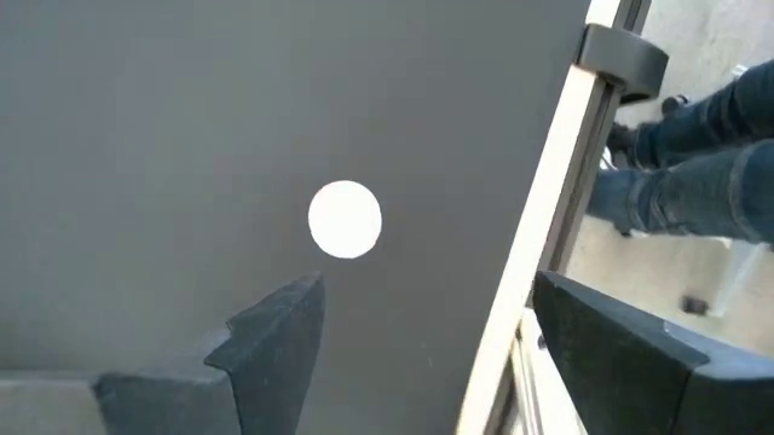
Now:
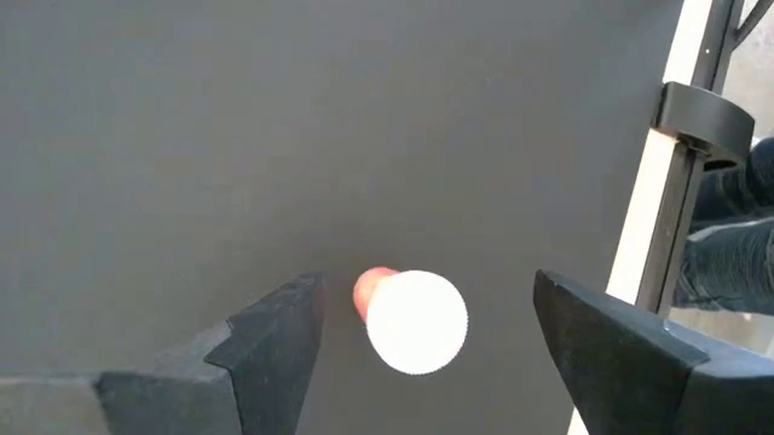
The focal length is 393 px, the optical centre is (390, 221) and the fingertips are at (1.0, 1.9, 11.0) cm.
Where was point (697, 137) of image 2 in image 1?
[614, 74]
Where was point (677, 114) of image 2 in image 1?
[597, 54]
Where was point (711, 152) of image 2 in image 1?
[626, 87]
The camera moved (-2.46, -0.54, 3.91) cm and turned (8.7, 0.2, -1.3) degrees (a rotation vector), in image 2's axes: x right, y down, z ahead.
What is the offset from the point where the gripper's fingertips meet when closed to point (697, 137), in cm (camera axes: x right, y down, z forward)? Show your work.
Match in image 1: (614, 74)
Lens distortion: small
With the camera's turn undone = (614, 74) rotated by (-8.7, -0.2, 1.3) degrees = (605, 144)
Parallax in x = 605 - 697 = -92 px
Pixels from centre = 605 - 390 = 215 px
Depth = (focal length * move right - pixels from centre * move ahead) / parallax = (393 * (-2.46) - 215 * 3.91) / (-92) = (-966.78 - 840.65) / (-92) = -1807.43 / (-92) = 19.6 cm
Right of the camera ~ 15.5 cm
Down from the camera ~ -4.3 cm
From the fingertips = (right, down, depth) - fingertips = (15.5, -4.3, 19.6) - (1.0, 1.9, 11.0) = (14.5, -6.2, 8.6) cm
If I closed now, would that point be between the fingertips? no
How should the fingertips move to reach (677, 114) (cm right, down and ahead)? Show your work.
Match in image 1: (597, 54)
Lens distortion: small
With the camera's turn undone = (597, 54) rotated by (-8.7, -0.2, 1.3) degrees = (588, 125)
Parallax in x = 588 - 677 = -89 px
Pixels from centre = 588 - 390 = 198 px
Depth = (focal length * move right - pixels from centre * move ahead) / parallax = (393 * (-2.46) - 198 * 3.91) / (-89) = (-966.78 - 774.18) / (-89) = -1740.96 / (-89) = 19.6 cm
Right of the camera ~ 14.5 cm
Down from the camera ~ -5.4 cm
From the fingertips = (right, down, depth) - fingertips = (14.5, -5.4, 19.6) - (1.0, 1.9, 11.0) = (13.5, -7.3, 8.6) cm
If I closed now, would that point be between the fingertips? no
